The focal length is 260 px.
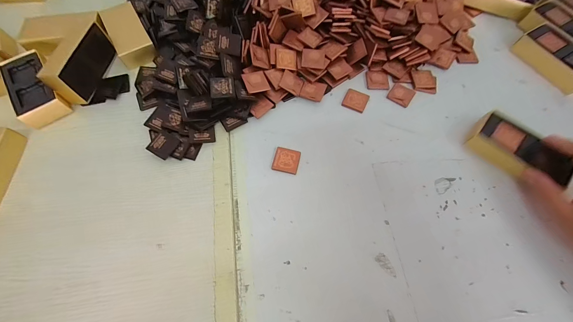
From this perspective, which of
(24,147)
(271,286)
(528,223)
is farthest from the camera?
(24,147)

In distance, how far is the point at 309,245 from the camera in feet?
1.007

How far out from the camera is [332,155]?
1.170ft

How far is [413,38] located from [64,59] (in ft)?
1.672

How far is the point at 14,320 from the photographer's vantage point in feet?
0.901

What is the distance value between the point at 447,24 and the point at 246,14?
1.096 feet

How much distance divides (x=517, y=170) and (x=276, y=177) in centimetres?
30.6

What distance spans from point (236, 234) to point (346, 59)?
1.036ft

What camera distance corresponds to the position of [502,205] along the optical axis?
0.328m

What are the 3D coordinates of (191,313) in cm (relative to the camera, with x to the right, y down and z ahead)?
(-10.3, 16.6, 28.0)

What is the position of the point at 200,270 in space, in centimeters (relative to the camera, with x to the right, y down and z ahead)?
(-9.9, 12.5, 29.6)

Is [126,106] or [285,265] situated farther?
[126,106]

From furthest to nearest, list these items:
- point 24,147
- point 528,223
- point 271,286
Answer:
1. point 24,147
2. point 528,223
3. point 271,286

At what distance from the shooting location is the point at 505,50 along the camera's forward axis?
443 millimetres

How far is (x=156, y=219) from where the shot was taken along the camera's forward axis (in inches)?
12.53

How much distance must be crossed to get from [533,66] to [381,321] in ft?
1.527

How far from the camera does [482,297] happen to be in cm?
28.9

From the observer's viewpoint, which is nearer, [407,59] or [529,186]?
[529,186]

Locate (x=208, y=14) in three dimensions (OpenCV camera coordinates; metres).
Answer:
(-0.124, -0.234, 0.411)

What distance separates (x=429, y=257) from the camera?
0.303 meters

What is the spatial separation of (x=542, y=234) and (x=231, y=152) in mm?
397

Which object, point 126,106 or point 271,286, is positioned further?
point 126,106

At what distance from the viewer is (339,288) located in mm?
289
